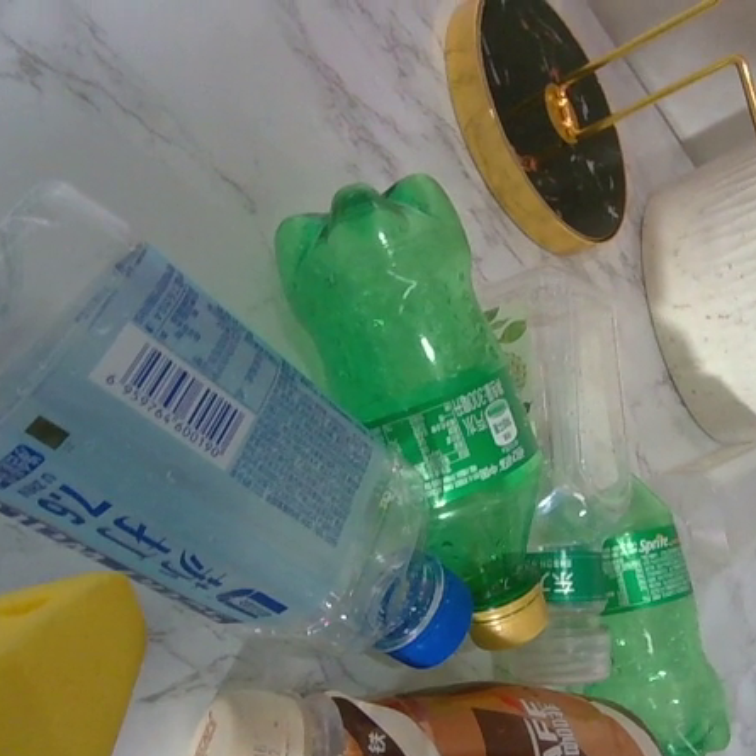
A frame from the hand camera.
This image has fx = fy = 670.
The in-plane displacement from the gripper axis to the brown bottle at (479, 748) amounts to 2 mm to the right and 111 mm down.
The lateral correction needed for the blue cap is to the left.
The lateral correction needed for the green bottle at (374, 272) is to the left.
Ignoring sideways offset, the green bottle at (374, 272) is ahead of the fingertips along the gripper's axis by 125 mm.
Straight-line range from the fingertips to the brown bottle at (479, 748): 123 mm.
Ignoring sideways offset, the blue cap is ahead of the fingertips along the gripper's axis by 75 mm.
